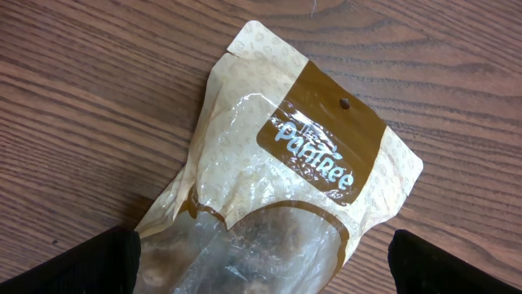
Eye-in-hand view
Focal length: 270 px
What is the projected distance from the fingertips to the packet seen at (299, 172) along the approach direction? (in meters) 0.060 meters
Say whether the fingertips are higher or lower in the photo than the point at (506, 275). higher
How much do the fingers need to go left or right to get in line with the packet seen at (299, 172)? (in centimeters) right 2.2 centimeters
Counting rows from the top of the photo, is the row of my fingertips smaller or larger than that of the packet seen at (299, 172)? larger
